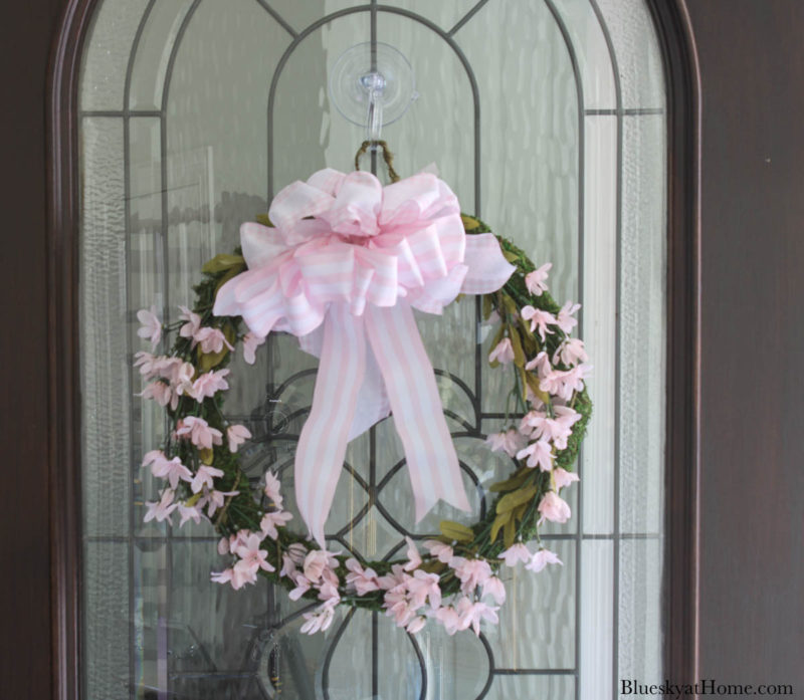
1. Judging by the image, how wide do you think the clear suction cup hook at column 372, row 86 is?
~3.1 inches
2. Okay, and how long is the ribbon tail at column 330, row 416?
~8.1 inches
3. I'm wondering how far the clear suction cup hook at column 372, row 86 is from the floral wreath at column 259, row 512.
~15.7 inches
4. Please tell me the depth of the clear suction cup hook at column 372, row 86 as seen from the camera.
~38.3 inches
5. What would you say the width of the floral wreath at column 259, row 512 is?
~15.6 inches
